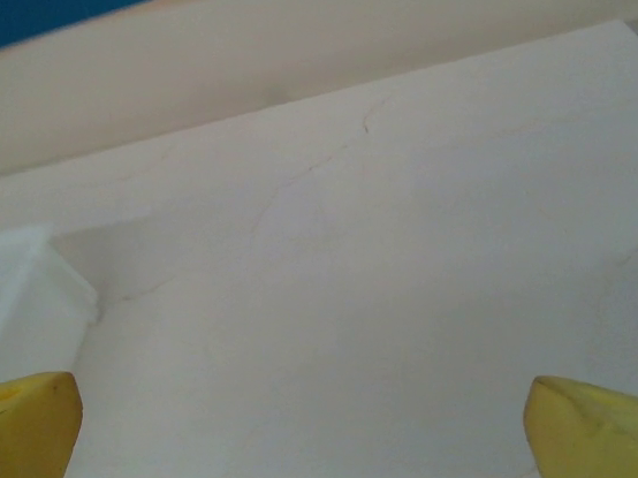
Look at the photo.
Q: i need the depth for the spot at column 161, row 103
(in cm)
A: Roughly 51.3 cm from the viewpoint.
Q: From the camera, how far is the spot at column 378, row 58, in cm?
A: 47.2 cm.
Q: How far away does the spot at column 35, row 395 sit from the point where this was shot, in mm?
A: The camera is 78 mm from the spot at column 35, row 395.
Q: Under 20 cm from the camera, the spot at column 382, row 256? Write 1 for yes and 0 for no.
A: 0
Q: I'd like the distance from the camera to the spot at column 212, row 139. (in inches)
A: It's 18.7 in away.
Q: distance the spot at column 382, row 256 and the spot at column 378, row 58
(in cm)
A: Around 25.4 cm.
